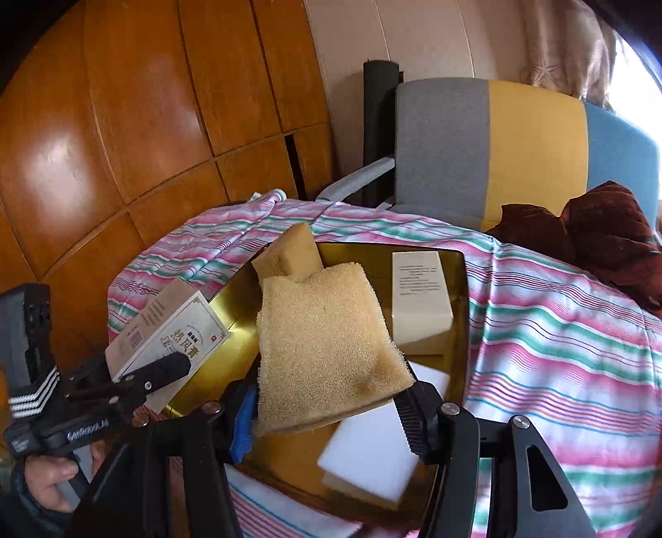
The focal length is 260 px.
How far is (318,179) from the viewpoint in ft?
4.143

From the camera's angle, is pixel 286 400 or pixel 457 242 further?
pixel 457 242

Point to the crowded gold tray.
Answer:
(459, 290)

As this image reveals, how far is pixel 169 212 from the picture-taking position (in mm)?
722

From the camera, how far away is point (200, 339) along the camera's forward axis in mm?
170

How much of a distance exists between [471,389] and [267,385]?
0.182 m

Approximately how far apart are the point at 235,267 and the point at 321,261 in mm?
162

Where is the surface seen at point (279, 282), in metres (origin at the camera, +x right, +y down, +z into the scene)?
(-0.025, -0.004, 0.123)

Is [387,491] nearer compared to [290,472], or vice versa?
[387,491]

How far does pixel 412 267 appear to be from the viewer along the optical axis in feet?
0.780

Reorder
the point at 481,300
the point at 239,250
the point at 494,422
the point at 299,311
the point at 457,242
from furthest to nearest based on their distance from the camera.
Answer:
the point at 239,250 → the point at 457,242 → the point at 481,300 → the point at 299,311 → the point at 494,422

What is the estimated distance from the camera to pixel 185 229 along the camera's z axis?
656mm

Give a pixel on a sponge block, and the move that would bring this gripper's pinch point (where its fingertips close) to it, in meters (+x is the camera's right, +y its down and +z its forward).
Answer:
(289, 252), offset (-0.046, -0.079, 0.153)

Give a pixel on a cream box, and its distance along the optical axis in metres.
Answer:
(420, 298), 0.203 metres

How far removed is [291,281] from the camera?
0.124 m

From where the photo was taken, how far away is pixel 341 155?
1.330m

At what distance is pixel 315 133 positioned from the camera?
1.150 meters

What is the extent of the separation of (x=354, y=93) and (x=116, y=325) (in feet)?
4.567

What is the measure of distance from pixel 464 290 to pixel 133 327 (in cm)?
29.3

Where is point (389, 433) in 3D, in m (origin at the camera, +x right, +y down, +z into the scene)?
(0.038, 0.092, 0.141)
